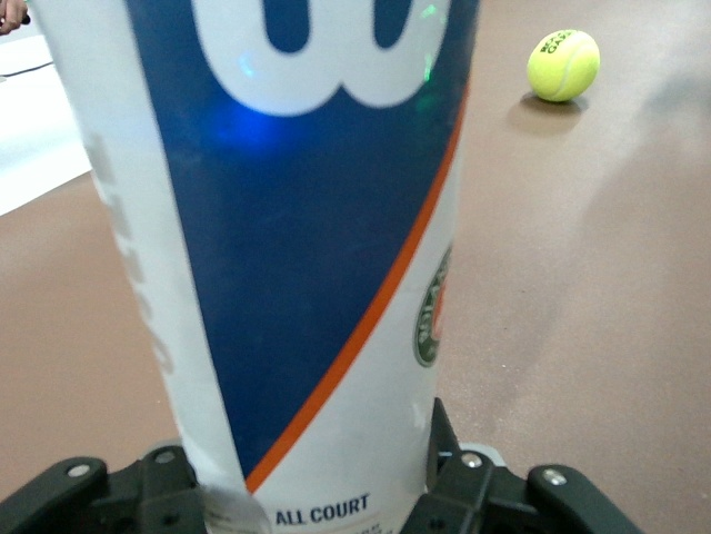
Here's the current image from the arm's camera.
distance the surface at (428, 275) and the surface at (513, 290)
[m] Roughly 0.190 m in a straight line.
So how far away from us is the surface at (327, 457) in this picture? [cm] 9.2 cm, roughly.
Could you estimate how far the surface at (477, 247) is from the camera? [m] About 0.289 m.
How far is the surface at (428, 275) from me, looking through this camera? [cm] Its depth is about 8.5 cm.
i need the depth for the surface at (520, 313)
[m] Maybe 0.244 m.
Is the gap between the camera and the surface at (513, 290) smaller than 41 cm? yes
